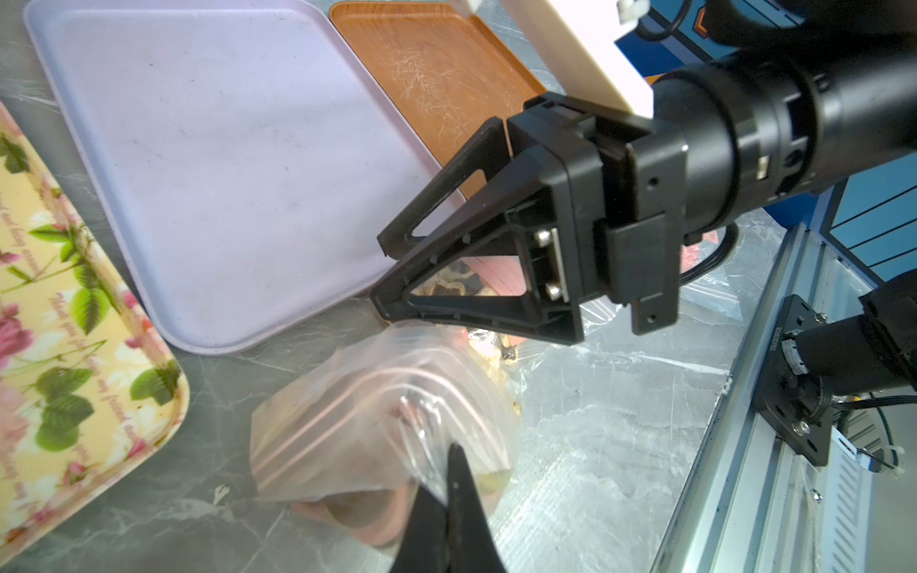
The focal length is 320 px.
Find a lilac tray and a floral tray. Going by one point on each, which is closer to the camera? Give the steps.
Lilac tray: pixel (256, 158), depth ≈ 24.2 cm
Floral tray: pixel (93, 385), depth ≈ 15.4 cm
Depths: 15.4 < 24.2
Closer to the camera: floral tray
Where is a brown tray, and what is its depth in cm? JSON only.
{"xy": [453, 78], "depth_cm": 37.7}
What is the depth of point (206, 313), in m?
0.183
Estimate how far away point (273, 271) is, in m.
0.207
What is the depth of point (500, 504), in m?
0.190
